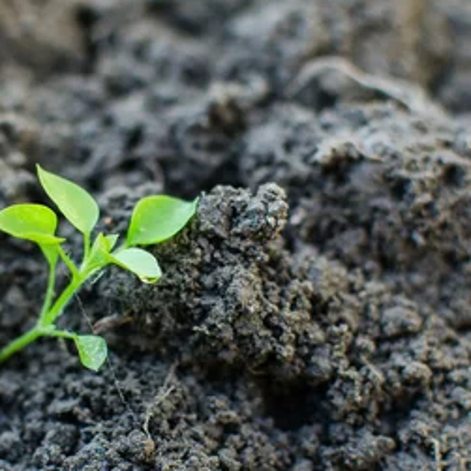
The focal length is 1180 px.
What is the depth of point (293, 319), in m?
0.25
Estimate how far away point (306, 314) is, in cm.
25.2
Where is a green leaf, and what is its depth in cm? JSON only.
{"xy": [158, 218], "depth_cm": 24.0}
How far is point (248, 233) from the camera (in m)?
0.25
